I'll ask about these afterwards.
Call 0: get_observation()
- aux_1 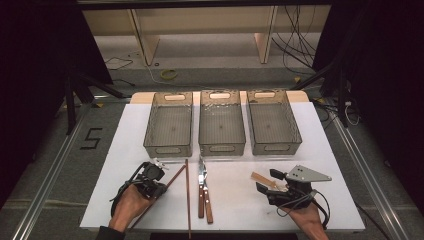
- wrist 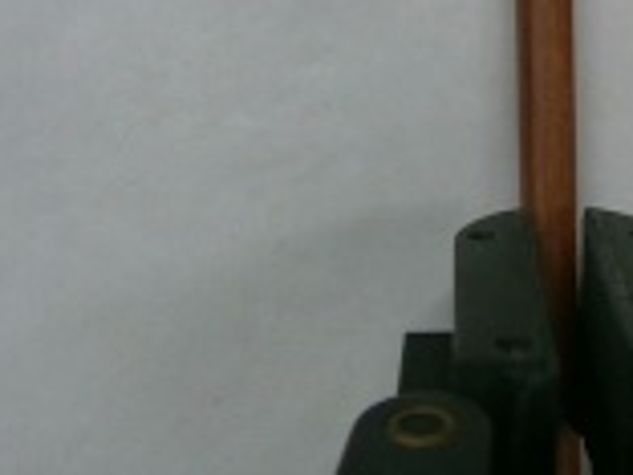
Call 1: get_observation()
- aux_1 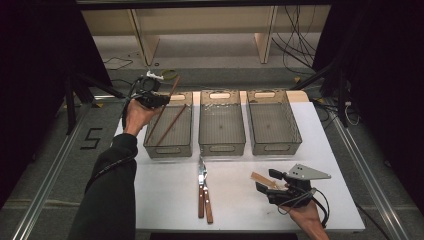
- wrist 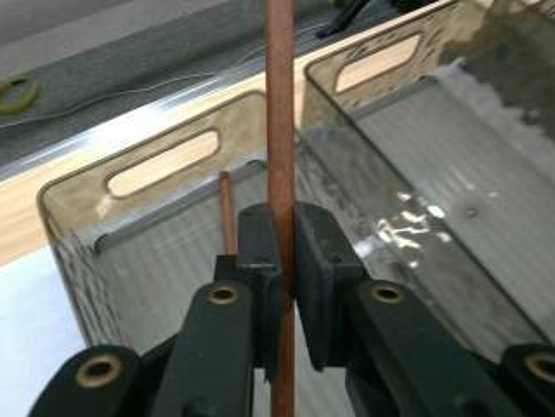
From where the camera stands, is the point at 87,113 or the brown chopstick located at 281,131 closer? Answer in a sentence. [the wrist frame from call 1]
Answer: I'd say the brown chopstick located at 281,131.
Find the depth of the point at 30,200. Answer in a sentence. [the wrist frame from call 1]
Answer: It's roughly 31.2 cm from the lens.
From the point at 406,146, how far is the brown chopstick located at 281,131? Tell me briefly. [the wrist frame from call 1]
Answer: Roughly 25.3 cm.
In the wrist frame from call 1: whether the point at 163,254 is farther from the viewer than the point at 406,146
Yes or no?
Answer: no
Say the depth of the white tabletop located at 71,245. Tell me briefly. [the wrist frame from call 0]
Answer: Approximately 12.3 cm.
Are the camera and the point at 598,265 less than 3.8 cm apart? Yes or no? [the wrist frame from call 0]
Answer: no
